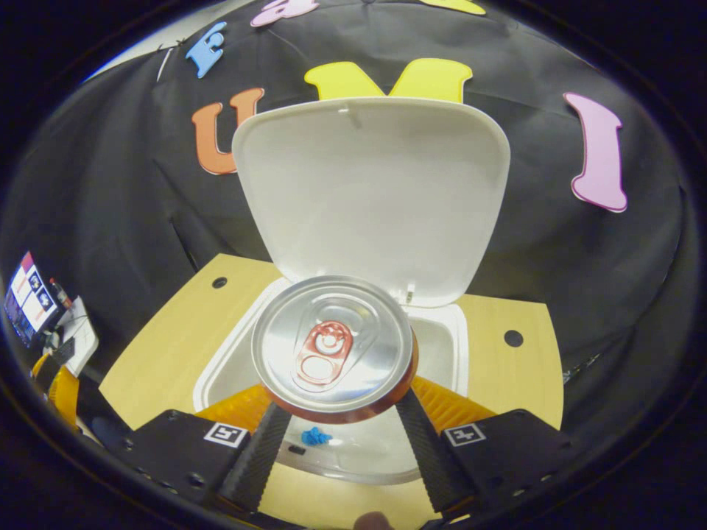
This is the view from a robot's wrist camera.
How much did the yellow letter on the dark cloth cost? The photo can't show that.
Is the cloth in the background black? Yes, it's black.
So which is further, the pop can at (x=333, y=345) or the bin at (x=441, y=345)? Probably the bin.
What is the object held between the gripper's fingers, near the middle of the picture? It is a drink can with a silver top and a red pull tab.
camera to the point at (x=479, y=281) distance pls It's about 54.7 cm away.
